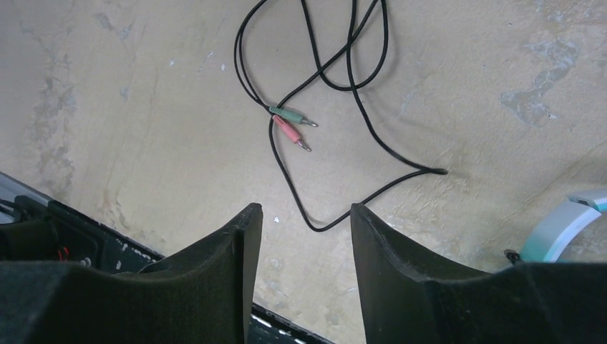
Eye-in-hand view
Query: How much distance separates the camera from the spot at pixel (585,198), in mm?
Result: It's 179 mm away.
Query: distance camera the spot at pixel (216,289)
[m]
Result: That's 0.076 m.
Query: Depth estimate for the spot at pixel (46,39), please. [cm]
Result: Approximately 43.1 cm.
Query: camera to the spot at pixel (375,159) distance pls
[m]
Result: It's 0.266 m away.
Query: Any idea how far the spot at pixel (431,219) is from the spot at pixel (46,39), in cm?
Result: Around 55.1 cm, point to point.
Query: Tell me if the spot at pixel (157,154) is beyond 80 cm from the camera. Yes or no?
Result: no
